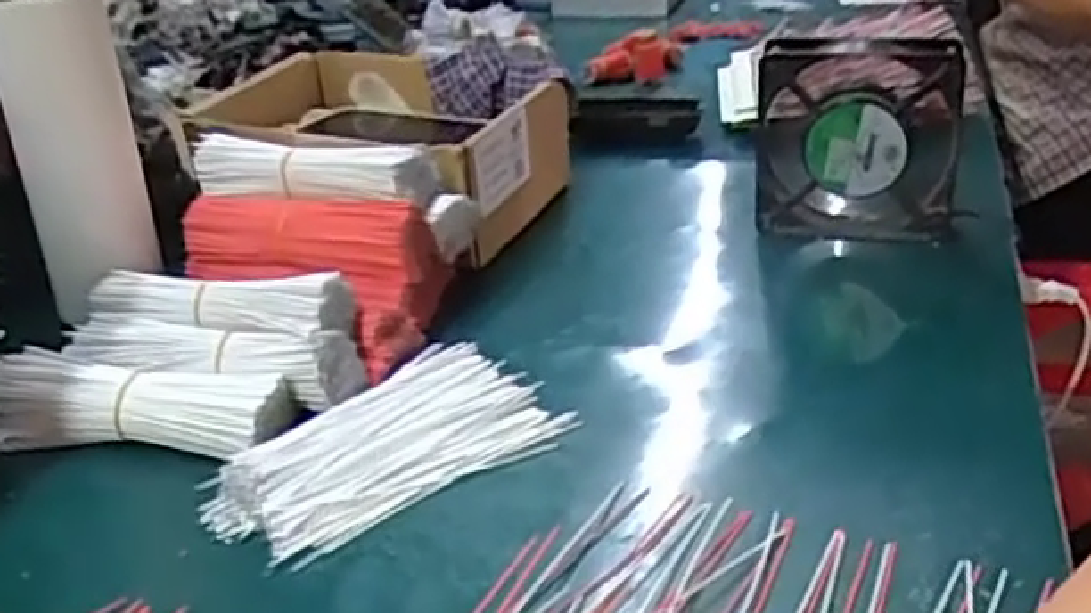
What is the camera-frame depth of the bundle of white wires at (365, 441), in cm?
52.7
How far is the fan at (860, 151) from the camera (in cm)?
70.1
